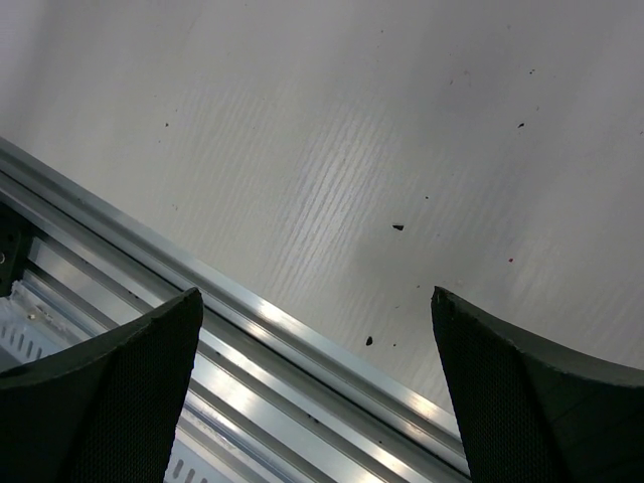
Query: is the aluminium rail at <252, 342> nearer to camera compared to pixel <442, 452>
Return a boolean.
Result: false
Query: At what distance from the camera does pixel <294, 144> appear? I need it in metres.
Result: Roughly 0.231 metres.
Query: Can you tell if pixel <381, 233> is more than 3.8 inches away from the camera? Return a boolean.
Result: true
